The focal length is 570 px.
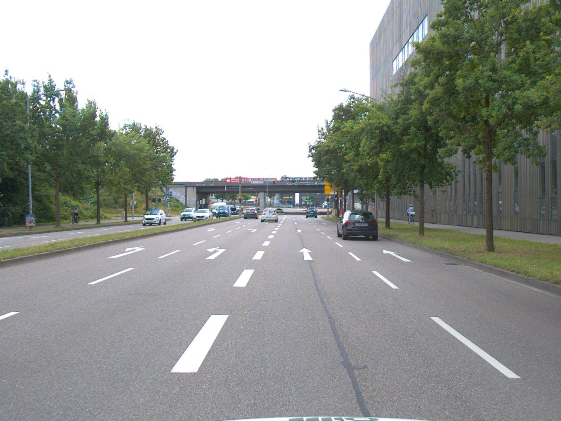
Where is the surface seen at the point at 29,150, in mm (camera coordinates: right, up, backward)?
(-17347, 3964, -39906)

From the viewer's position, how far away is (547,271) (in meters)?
12.4

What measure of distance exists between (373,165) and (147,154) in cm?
3727

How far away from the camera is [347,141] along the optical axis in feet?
123

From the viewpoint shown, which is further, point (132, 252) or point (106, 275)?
point (132, 252)

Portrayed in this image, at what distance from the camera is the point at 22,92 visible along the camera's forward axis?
4635cm

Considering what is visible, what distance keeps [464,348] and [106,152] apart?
176 feet

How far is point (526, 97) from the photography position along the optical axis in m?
14.6

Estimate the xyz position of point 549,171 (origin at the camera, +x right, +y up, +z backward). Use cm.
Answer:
(1383, 193, -2850)

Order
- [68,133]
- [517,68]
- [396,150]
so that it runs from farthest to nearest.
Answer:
1. [68,133]
2. [396,150]
3. [517,68]

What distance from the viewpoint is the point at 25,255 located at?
15549mm

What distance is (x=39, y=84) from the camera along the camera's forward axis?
148ft

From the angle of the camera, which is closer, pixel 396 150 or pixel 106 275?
pixel 106 275

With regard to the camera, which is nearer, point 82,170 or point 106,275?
point 106,275

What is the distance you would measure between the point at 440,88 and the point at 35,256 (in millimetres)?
14227

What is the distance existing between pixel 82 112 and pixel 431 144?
33.3 m

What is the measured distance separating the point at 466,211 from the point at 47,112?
3343cm

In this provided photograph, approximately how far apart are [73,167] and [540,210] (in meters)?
36.3

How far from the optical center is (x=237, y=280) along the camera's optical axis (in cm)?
1197

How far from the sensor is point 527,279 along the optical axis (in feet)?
39.5

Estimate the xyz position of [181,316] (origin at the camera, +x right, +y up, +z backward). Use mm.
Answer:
(-1375, -1403, -7930)

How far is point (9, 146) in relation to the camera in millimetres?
37777

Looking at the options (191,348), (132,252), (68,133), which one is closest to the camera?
(191,348)
